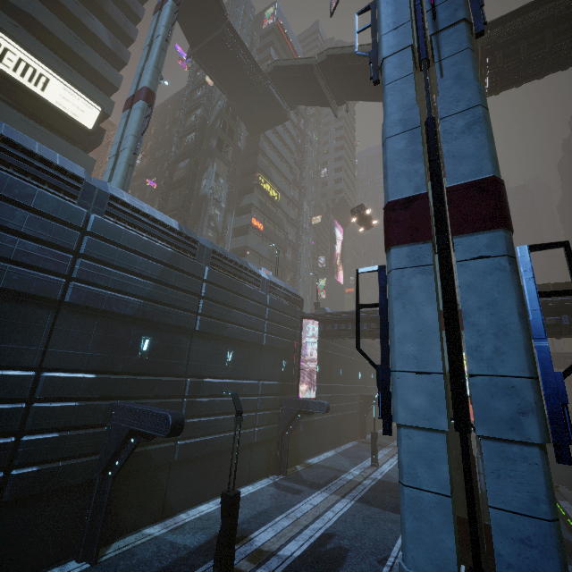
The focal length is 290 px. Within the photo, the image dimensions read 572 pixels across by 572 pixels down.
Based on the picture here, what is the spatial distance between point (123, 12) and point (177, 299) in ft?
103

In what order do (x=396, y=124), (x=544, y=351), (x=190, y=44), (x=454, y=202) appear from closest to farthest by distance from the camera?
(x=544, y=351)
(x=454, y=202)
(x=396, y=124)
(x=190, y=44)

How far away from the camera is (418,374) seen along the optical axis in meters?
5.09

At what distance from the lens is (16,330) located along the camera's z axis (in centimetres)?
909

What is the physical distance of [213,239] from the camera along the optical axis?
32.3 m

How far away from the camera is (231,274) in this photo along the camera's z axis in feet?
60.0

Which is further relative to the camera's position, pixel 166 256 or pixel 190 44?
pixel 190 44

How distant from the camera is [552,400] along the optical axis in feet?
14.2

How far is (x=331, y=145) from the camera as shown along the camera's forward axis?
227 feet

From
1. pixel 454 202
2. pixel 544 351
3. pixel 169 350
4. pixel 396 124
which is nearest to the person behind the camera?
pixel 544 351

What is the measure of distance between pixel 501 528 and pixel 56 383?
12.2m

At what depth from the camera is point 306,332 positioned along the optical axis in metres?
25.2

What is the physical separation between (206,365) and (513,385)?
45.5 feet

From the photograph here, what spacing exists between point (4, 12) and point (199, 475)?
3253 centimetres

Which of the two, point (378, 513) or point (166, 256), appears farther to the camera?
point (378, 513)

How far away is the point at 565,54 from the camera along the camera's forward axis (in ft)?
62.3

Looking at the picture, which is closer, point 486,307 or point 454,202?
point 486,307

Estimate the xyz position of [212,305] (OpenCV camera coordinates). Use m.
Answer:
(-4.12, 1.08, 16.00)

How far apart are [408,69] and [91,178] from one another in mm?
12735

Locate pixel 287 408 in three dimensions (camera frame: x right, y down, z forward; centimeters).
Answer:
(9, 866, 2016)

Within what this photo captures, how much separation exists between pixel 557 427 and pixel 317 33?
103 meters

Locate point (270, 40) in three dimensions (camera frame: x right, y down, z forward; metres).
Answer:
(-2.50, -39.27, 45.78)

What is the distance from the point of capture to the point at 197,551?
10.5 meters
